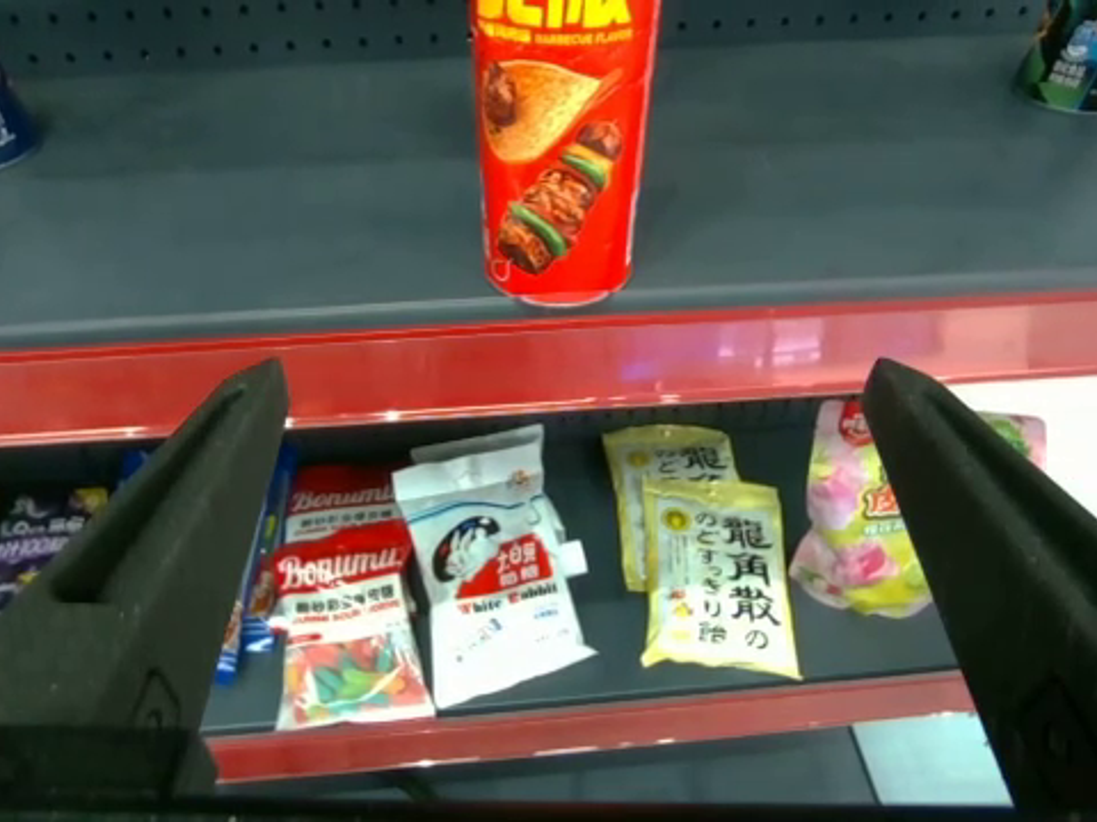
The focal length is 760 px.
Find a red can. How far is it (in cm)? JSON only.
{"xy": [563, 149], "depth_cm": 26.5}
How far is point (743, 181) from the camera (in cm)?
39.7
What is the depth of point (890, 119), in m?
0.450
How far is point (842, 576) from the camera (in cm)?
66.2
